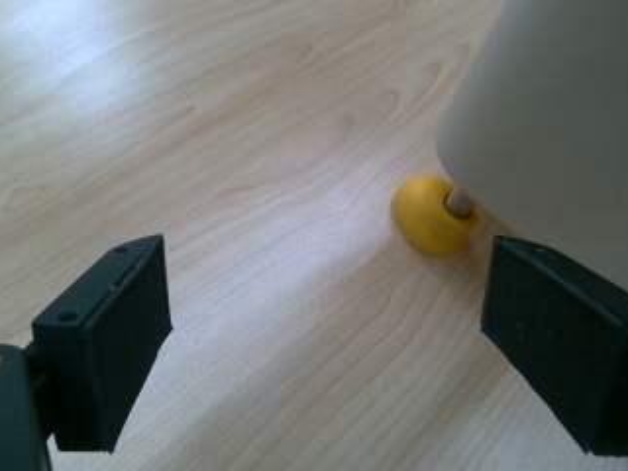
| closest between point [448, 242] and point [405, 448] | Point [405, 448] |
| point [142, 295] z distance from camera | 8.3 cm |
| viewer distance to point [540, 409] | 20.0 cm |
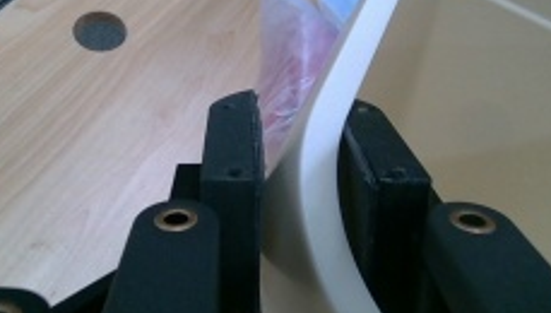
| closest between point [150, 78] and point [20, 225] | Point [20, 225] |
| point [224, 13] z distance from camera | 53.0 cm |
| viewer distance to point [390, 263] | 8.0 cm |
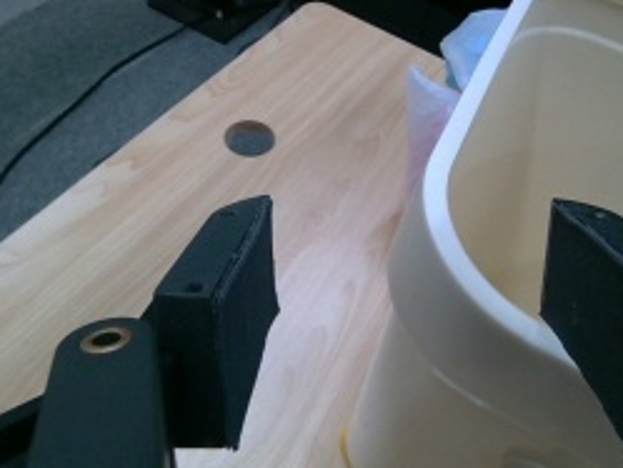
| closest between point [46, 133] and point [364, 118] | Point [364, 118] |
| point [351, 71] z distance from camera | 61.2 cm |
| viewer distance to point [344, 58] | 62.4 cm |
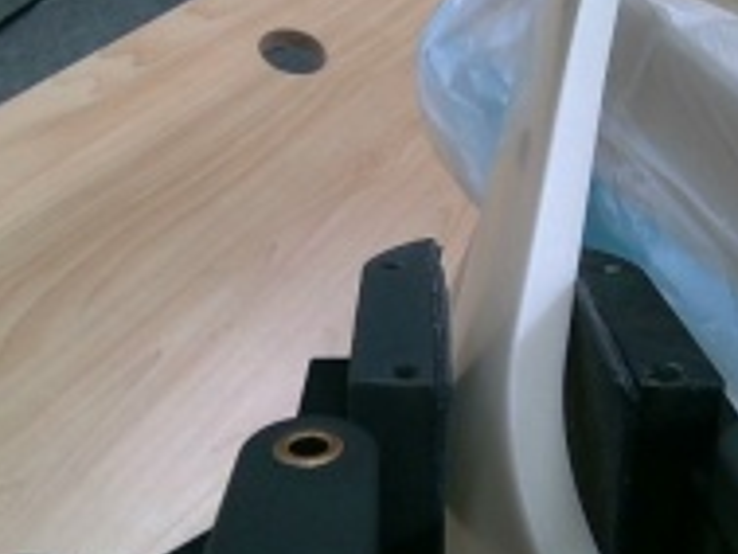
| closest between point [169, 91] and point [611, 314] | Point [611, 314] |
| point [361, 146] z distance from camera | 57.4 cm |
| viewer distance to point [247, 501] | 6.7 cm |
